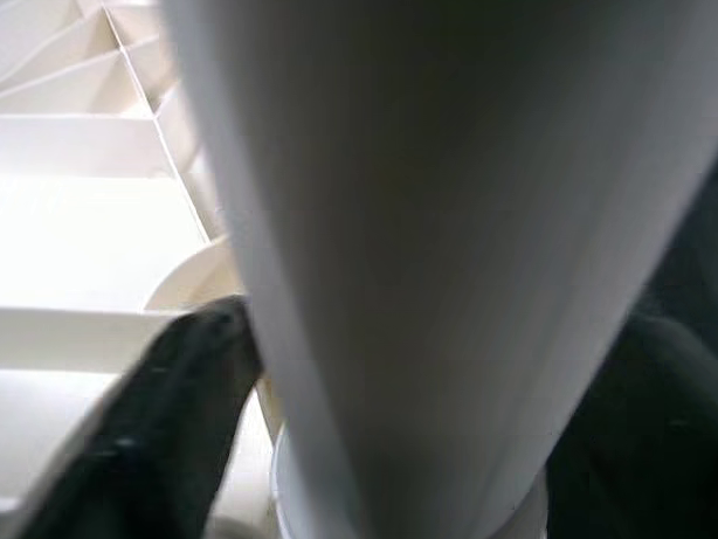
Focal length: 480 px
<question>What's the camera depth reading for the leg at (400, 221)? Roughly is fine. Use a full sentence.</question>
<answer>The z-distance from the camera to the leg at (400, 221) is 0.05 m.</answer>
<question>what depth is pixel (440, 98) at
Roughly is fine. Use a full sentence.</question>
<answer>The depth of pixel (440, 98) is 0.04 m.</answer>
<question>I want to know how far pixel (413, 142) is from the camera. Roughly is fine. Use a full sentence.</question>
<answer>From where the picture was taken, pixel (413, 142) is about 0.04 m away.</answer>
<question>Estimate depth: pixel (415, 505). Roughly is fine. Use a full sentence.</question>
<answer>The depth at pixel (415, 505) is 0.06 m.</answer>
